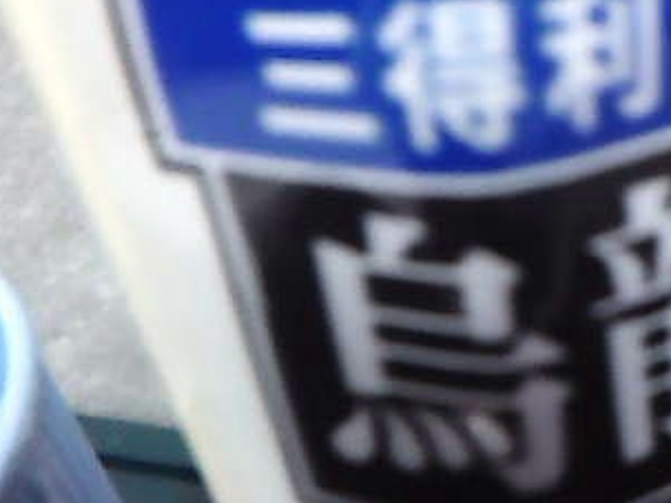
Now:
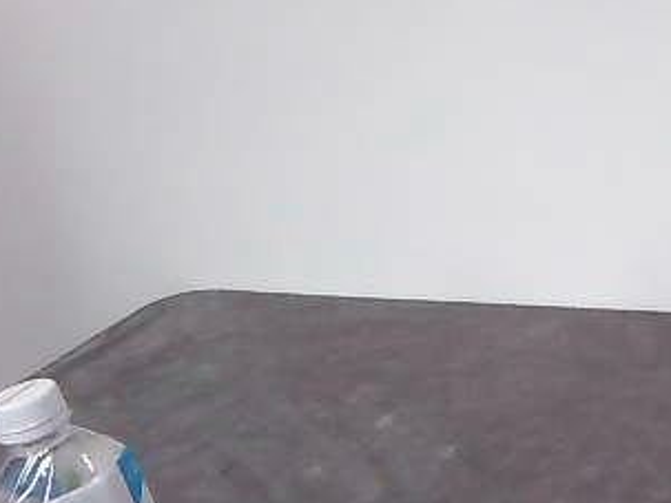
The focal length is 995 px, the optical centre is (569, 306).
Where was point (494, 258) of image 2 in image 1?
out of view
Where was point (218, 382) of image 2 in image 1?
out of view
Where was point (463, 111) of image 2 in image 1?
out of view
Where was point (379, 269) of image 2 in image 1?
out of view
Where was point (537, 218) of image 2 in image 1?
out of view
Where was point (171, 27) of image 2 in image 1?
out of view
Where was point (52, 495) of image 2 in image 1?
out of view
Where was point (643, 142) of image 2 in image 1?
out of view
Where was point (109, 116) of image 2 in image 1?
out of view
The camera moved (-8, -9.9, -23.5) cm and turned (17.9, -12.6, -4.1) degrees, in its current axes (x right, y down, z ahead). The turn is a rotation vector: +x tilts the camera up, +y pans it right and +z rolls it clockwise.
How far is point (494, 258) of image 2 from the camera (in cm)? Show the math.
In image 1: out of view, so can't triangulate
Estimated depth ~ 90.0 cm
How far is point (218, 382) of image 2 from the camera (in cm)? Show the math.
In image 1: out of view, so can't triangulate
Estimated depth ~ 88.0 cm
